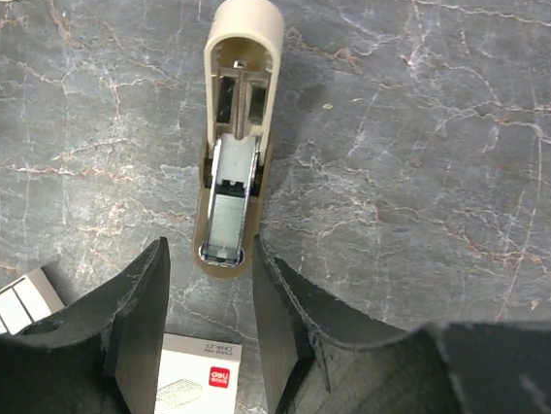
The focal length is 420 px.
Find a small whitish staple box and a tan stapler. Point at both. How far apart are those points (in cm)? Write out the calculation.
Small whitish staple box: at (200, 362), depth ≈ 17.6 cm
Tan stapler: at (243, 48), depth ≈ 12.0 cm
Offset in the image plane ≈ 11.2 cm
Depth offset = 17.6 − 12.0 = 5.6 cm
Distance = √(offset in the image plane² + depth offset²) = √(11.2² + 5.6²) = 12.5 cm
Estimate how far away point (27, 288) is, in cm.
19.0
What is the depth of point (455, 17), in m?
0.172
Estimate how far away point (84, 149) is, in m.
0.192
